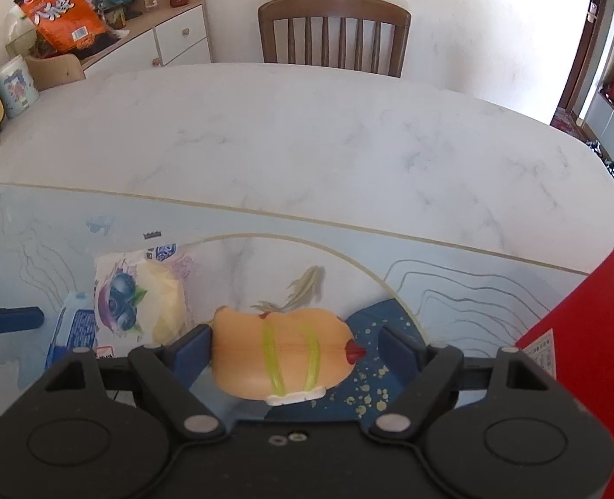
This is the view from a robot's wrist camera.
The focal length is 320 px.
(1) Which is the closer of the two, the point at (52, 133) or the wooden chair at (333, 6)?
Solution: the point at (52, 133)
(2) Camera distance of the sideboard at (140, 39)?
Solution: 25.0 in
(3) Find the depth of the orange hot-dog toy at (282, 355).
Solution: 5.4 in
(4) Is the point at (124, 92) farther from the camera than the point at (381, 399)? (yes/no)
Solution: yes
(5) how far away is the wooden chair at (333, 6) from the sideboard at (140, 39)
Solution: 21.8 in
(6) What is the depth value of the point at (290, 295)?
Solution: 8.2 in
(7) Depth reading at the point at (563, 184)?
Solution: 11.2 in
(8) Can you tell how far the point at (519, 171) is from the camera?
Solution: 11.5 in
